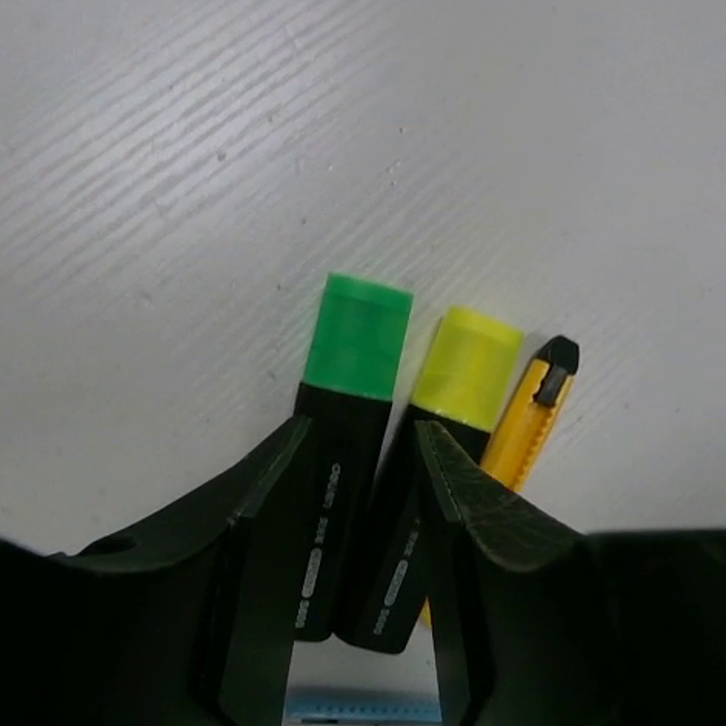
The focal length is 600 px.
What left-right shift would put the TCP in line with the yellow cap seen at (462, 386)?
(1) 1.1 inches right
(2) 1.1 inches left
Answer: 1
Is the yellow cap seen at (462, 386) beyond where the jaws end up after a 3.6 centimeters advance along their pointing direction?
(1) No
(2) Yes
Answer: 1
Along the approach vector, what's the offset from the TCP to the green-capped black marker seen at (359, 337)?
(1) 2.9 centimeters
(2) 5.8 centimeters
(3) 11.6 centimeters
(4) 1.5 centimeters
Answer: 1
